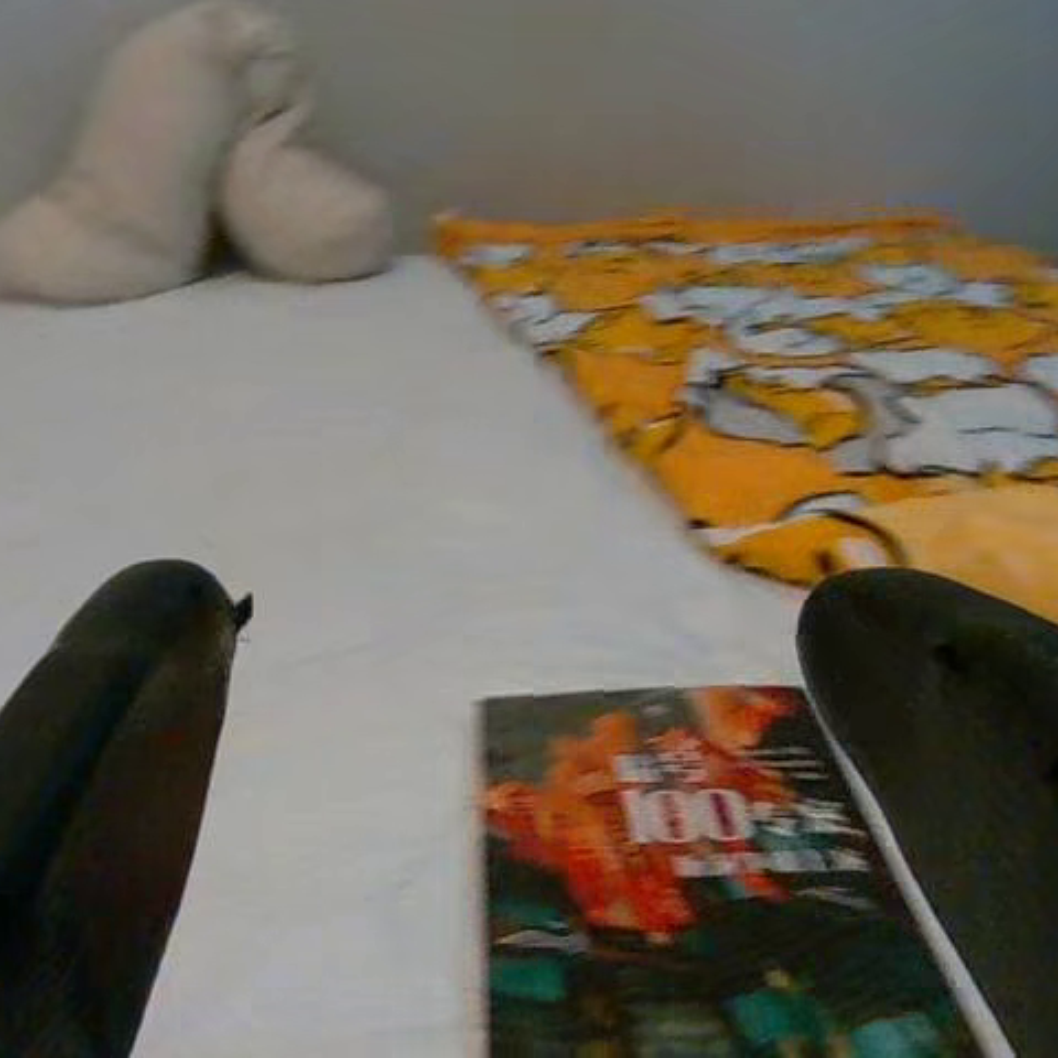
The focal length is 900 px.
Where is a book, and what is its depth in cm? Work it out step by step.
Location: (695, 902)
Endpoints: (486, 871), (889, 871)
Size in pixels = 889 − 486 = 403 px
True size ≈ 13.2 cm
Distance = focal length × true size ÷ size in pixels = 900 × 13.2 ÷ 403 = 29.5 cm
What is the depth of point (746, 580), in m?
0.472
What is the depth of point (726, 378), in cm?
68.8
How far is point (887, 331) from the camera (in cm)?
81.6
